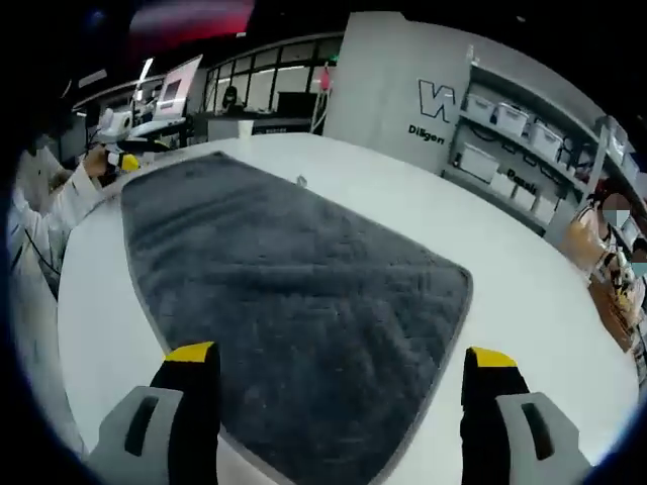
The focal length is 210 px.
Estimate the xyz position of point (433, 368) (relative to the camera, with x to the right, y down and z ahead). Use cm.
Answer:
(8.4, 10.0, 15.1)

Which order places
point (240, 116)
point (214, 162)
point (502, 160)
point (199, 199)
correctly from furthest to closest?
1. point (240, 116)
2. point (502, 160)
3. point (214, 162)
4. point (199, 199)

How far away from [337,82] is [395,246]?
9.748ft

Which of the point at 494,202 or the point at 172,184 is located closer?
the point at 172,184

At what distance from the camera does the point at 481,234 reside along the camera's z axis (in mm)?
424

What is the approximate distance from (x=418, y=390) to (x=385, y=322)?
0.231 ft

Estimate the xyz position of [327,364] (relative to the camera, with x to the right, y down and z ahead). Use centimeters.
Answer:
(-0.6, 8.5, 14.8)

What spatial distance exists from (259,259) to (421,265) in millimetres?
198

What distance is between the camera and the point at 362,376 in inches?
5.61

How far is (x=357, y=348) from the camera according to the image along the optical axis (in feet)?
0.532

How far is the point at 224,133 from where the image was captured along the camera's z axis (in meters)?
2.154

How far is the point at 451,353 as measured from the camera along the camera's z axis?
164 millimetres

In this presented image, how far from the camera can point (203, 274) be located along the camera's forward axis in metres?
0.192

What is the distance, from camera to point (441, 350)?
0.544 ft

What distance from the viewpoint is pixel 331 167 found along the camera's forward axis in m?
0.576

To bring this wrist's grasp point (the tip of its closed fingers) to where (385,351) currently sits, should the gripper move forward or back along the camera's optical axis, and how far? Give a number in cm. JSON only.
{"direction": "forward", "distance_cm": 3.5}

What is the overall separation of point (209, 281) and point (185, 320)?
0.167ft

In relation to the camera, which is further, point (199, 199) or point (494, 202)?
point (494, 202)

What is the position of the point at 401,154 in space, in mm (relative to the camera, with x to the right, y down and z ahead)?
(841, -1235, 2411)

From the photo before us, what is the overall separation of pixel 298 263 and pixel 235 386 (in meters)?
0.144

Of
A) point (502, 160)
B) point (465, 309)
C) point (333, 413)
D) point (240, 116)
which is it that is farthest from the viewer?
point (240, 116)

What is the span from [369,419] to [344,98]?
3070mm

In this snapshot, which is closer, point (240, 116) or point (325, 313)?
point (325, 313)

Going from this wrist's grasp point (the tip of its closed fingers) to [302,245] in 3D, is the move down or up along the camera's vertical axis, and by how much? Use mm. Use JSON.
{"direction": "up", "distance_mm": 64}

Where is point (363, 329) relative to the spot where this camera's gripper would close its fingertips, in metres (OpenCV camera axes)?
(0.013, 0.012, 0.050)

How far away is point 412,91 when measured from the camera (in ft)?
6.339

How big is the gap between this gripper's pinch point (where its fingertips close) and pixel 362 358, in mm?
42
